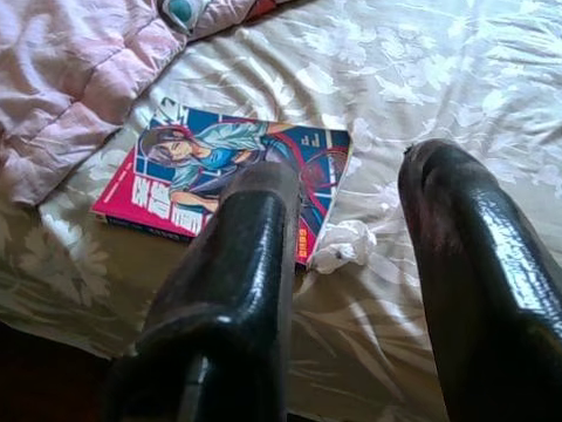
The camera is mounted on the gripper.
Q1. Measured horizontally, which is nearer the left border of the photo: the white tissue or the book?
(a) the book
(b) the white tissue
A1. a

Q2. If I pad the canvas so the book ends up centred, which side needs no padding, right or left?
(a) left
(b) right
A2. b

